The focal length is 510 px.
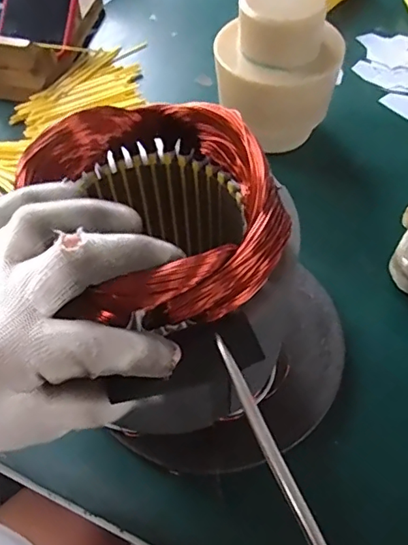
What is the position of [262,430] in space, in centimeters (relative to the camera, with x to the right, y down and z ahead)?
(2.4, 6.6, 20.7)

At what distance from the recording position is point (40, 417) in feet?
0.70

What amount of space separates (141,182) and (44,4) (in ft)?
1.31

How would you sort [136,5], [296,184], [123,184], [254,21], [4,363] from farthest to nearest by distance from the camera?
[136,5], [296,184], [254,21], [123,184], [4,363]

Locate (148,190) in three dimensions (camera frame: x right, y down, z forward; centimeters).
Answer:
(-3.4, -4.9, 31.8)

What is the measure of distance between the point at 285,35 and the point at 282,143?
97mm

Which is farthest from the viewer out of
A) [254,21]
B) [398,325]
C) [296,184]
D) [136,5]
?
[136,5]

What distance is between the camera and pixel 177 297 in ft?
0.74

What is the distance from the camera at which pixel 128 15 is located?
669 millimetres

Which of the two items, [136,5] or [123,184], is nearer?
[123,184]

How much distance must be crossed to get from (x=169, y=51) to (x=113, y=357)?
52.3 centimetres

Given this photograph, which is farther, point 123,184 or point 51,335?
point 123,184

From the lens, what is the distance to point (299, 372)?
0.36 metres

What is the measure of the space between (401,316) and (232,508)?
0.651ft

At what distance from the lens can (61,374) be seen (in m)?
0.19

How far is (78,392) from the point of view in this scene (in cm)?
22.0

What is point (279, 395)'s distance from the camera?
1.161ft

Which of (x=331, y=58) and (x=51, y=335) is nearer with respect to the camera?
(x=51, y=335)

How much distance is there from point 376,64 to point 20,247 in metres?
0.52

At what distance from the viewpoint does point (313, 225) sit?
0.46 metres

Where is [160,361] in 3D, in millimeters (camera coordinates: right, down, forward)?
(-18, 38, 214)

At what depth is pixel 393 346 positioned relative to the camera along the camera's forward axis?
383 millimetres

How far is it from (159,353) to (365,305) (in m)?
0.24
